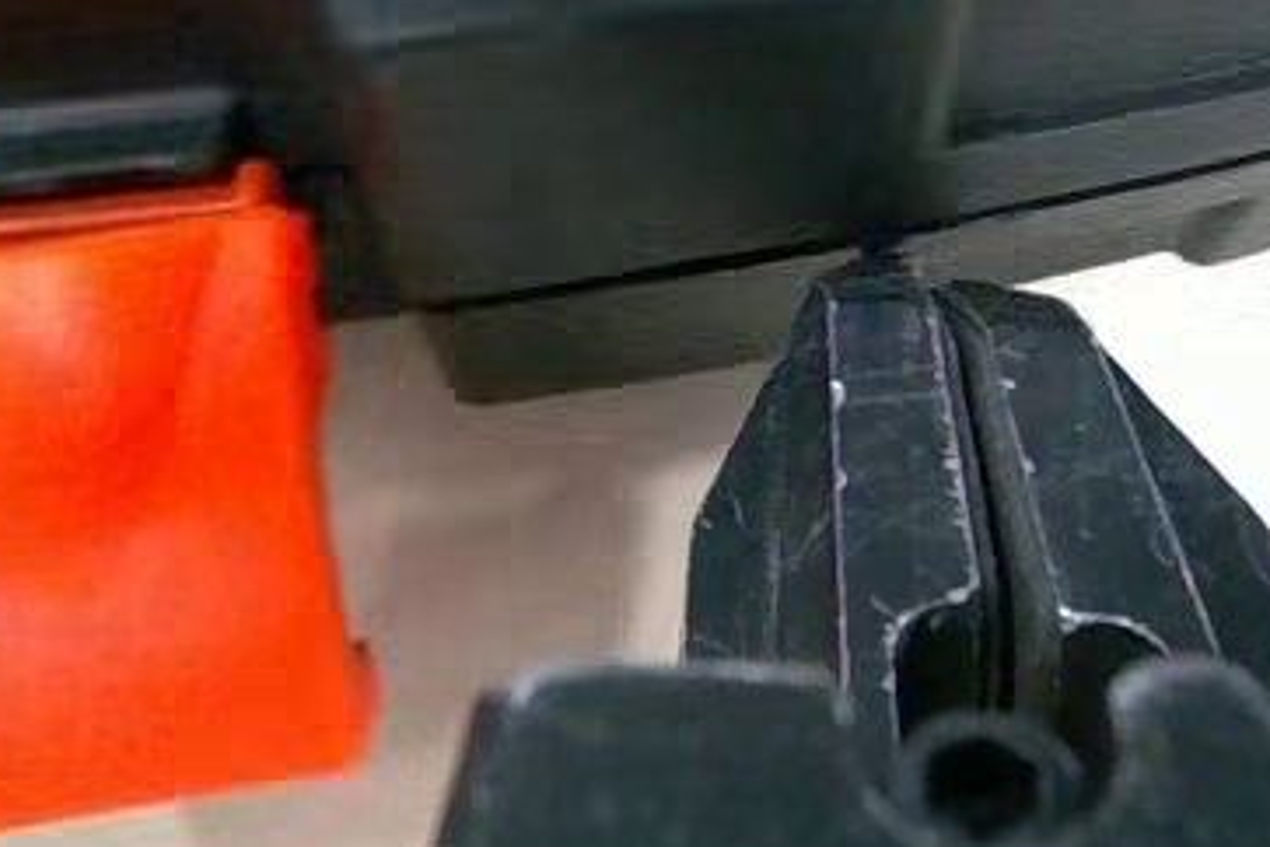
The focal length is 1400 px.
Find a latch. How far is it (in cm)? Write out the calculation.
Location: (64, 491)
Endpoints: (27, 208), (118, 814)
Apparent size = √((118 − 27)² + (814 − 208)²) = 613 px
Real size ≈ 3.6 cm
Depth = focal length × real size / apparent size = 1400 × 3.6 / 613 = 8.2 cm
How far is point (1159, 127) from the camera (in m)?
0.100
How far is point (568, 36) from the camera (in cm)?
7.3
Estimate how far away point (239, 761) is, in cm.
8.4
